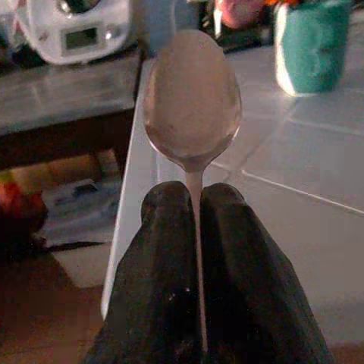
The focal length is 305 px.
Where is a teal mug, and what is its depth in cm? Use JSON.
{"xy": [308, 46], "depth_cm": 31.9}
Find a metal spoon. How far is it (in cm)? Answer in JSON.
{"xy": [193, 103], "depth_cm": 11.9}
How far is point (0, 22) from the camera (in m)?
1.02
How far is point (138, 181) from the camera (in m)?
0.26
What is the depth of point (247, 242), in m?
0.07
